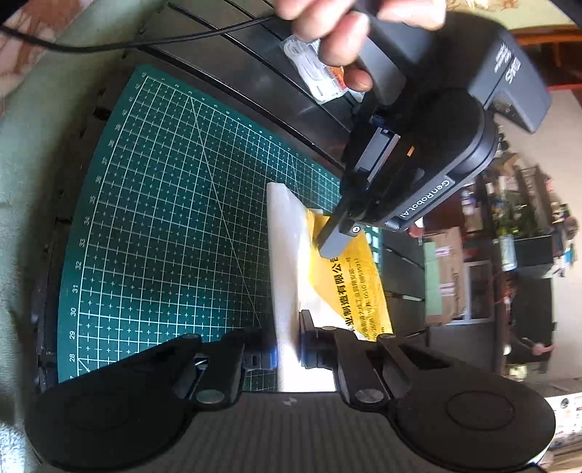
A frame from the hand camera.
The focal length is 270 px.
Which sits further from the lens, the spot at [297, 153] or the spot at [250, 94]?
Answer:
The spot at [297, 153]
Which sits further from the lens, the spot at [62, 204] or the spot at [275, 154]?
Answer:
The spot at [275, 154]
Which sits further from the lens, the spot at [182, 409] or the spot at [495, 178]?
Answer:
The spot at [495, 178]
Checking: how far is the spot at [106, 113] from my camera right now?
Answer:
0.096 m
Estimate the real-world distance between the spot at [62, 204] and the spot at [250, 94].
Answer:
0.146 m
